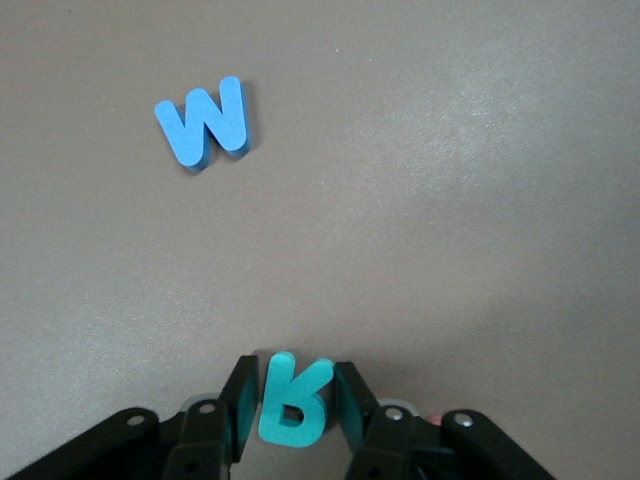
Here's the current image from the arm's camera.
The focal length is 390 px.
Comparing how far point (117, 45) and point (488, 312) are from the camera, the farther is point (117, 45).
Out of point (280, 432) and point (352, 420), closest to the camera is point (352, 420).
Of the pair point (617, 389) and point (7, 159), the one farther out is point (7, 159).
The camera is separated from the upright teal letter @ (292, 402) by 14.6 centimeters.
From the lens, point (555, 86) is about 15.4 centimeters away.
